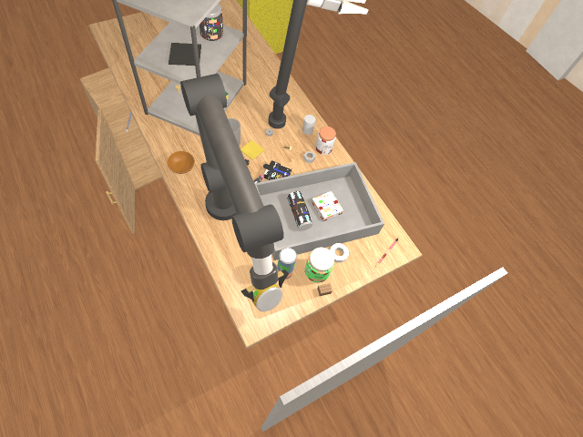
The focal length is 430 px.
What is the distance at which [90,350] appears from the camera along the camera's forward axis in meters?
2.078

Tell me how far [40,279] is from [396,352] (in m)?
1.886

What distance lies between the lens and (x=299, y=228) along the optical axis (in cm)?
143.6

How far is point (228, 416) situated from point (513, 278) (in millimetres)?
1759

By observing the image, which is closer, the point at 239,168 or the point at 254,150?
the point at 239,168

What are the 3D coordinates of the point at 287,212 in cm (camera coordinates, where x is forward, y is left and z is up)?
(149.3, 1.4, 2.1)

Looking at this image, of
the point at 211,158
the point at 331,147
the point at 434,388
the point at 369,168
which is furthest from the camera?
the point at 369,168

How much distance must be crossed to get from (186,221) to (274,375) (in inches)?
41.13

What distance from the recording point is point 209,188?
1277 millimetres

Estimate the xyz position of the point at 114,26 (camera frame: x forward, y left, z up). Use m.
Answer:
(1.865, 0.772, 0.835)

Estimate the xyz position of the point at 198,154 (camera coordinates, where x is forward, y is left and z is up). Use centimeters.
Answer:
(158.1, 34.5, 23.7)

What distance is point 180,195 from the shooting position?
4.886 feet

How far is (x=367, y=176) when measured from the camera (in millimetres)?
2747

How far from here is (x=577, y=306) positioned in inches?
96.27

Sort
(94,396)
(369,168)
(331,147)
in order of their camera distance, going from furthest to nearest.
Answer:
(369,168)
(94,396)
(331,147)

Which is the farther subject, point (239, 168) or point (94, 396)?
point (94, 396)

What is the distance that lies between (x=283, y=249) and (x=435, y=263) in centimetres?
149.7

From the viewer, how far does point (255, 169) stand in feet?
5.157

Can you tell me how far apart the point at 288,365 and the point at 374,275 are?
0.948 meters

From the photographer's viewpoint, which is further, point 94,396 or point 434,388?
point 434,388

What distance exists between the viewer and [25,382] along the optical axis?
1982 mm

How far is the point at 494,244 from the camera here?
2592 mm

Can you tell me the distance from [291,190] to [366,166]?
4.463 ft
